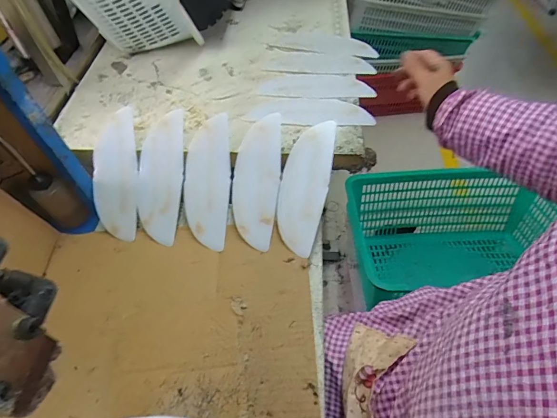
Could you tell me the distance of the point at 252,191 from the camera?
1.839 feet

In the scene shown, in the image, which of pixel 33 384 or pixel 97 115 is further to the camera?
pixel 97 115

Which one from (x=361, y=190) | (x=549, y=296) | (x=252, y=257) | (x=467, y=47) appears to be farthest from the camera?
(x=467, y=47)

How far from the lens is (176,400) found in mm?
415

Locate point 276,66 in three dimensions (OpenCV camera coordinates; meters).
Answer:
(-0.003, -0.285, 0.719)

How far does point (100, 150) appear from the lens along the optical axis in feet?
1.950

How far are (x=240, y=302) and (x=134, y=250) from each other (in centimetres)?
19.7

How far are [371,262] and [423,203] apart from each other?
0.791 feet

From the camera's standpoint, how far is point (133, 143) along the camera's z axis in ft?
1.941

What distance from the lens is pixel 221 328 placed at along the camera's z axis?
465mm

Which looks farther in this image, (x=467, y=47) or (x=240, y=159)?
(x=467, y=47)

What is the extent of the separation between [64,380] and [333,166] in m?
0.471

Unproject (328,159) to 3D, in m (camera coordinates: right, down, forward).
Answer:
(0.079, -0.077, 0.564)

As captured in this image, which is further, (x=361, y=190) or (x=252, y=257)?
(x=361, y=190)

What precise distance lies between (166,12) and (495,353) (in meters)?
0.735

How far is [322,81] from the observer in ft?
2.218

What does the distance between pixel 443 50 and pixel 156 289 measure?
58.84 inches

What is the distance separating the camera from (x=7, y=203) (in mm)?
501

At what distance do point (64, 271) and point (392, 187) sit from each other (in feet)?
2.802

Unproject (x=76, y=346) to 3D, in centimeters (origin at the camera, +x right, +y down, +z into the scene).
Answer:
(-26.2, 17.8, 46.4)

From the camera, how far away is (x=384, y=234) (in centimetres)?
116.1

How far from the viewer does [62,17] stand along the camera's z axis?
2.392 ft

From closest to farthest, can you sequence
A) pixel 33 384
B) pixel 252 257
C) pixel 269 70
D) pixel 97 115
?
1. pixel 33 384
2. pixel 252 257
3. pixel 97 115
4. pixel 269 70
